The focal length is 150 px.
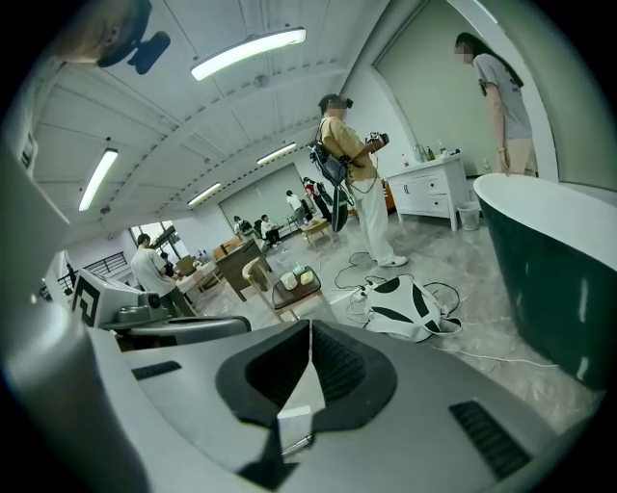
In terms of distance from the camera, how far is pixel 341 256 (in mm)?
2074

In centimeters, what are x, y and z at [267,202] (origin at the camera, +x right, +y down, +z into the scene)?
(-143.8, -148.4, 463.3)

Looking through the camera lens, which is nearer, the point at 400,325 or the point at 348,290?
the point at 400,325

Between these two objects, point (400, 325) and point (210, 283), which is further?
point (210, 283)

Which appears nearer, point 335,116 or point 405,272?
point 335,116

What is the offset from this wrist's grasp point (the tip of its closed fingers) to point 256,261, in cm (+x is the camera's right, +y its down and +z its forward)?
(-40.4, 5.7, 96.5)

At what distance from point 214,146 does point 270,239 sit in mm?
3080

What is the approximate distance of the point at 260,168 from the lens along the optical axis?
14.455 feet

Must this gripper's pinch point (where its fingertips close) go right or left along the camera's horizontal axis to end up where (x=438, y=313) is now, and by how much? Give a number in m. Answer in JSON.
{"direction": "right", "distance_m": 0.654}

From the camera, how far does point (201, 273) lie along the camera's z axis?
2764 mm

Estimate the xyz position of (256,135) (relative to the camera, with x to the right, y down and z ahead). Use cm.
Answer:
(-130.0, -271.2, 289.8)

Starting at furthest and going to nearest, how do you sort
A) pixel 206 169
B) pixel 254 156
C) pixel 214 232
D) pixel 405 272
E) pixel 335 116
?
pixel 214 232
pixel 254 156
pixel 206 169
pixel 405 272
pixel 335 116

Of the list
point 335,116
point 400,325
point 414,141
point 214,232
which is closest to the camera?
point 400,325

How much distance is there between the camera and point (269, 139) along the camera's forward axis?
3.30 meters

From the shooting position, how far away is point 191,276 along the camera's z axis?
245.9 cm

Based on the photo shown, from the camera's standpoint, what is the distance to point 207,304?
8.919 feet

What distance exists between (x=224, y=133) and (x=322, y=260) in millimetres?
3106

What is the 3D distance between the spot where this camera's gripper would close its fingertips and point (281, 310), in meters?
0.84

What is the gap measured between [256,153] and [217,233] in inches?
115.31

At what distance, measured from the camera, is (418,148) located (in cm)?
151.0

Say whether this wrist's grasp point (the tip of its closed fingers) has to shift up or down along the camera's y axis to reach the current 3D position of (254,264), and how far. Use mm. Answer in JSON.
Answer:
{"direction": "down", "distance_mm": 75}

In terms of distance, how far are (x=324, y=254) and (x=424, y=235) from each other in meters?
1.50

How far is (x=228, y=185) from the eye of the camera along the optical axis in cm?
432.6

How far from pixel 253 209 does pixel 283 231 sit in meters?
1.28

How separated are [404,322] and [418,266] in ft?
2.56

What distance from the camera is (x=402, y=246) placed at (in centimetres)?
154.7

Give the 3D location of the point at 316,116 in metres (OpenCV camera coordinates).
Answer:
(0.162, -3.543, 3.142)
